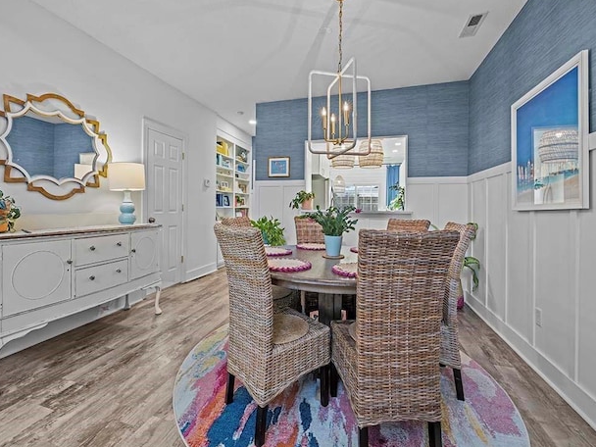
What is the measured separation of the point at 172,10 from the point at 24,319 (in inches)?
97.9

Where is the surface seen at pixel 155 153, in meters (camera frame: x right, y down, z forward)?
(-1.75, -0.86, 3.81)

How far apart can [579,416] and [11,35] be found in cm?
435

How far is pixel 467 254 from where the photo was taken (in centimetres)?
370

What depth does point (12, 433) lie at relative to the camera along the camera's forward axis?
145cm

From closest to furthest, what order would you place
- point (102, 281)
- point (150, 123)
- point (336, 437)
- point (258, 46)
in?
1. point (336, 437)
2. point (102, 281)
3. point (258, 46)
4. point (150, 123)

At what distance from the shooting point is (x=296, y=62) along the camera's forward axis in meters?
3.40

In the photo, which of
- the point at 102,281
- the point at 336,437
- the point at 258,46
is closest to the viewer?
the point at 336,437

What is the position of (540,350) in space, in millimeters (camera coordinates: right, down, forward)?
(1627, 853, 2131)

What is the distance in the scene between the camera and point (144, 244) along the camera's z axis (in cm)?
294

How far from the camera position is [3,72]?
2.22m

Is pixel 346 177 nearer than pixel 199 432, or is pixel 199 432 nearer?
pixel 199 432

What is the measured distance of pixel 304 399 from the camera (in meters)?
1.74

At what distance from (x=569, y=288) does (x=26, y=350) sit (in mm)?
3673

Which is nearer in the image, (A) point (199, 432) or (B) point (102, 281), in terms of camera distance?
(A) point (199, 432)

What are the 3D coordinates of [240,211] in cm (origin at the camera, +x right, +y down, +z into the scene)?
(-121, -26, 653)

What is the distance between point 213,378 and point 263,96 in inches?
147

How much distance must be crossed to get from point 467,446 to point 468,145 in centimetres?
341

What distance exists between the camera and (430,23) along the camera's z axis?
2705 millimetres

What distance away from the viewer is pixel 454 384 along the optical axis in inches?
74.7

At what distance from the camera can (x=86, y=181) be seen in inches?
112

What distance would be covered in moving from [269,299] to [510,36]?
303cm
